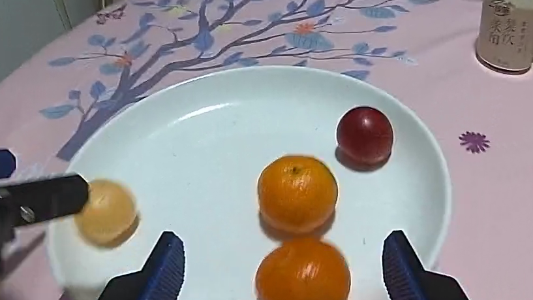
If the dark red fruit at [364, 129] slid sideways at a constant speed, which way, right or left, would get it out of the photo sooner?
right
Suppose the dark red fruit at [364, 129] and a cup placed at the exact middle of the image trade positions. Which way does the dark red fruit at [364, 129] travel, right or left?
left
